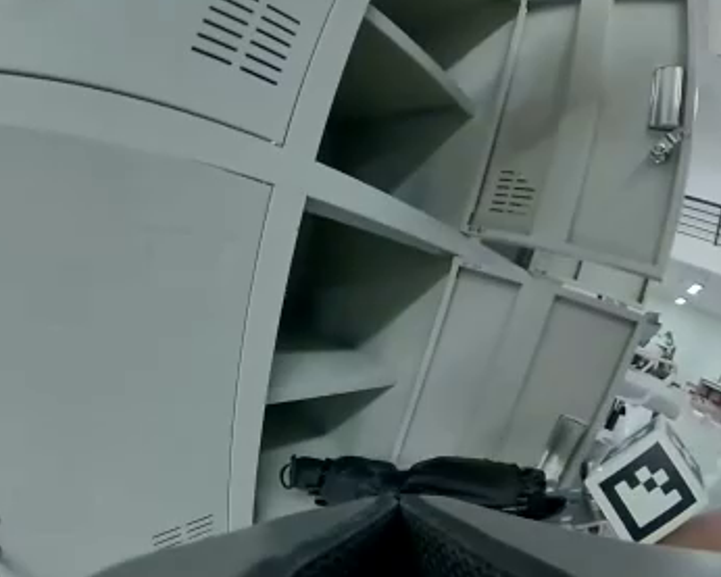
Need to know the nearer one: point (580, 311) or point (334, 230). Checking point (580, 311) against point (334, 230), the one with less depth is point (580, 311).
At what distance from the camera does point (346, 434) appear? The z-distance from the camera to point (346, 434) is 543 millimeters.
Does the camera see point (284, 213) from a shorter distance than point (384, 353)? yes
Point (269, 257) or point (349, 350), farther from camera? Ranking point (269, 257) and point (349, 350) by depth, the farther comes out as point (349, 350).
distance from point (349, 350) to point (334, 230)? The actual distance between point (349, 350) and point (334, 230) is close to 237 millimeters.
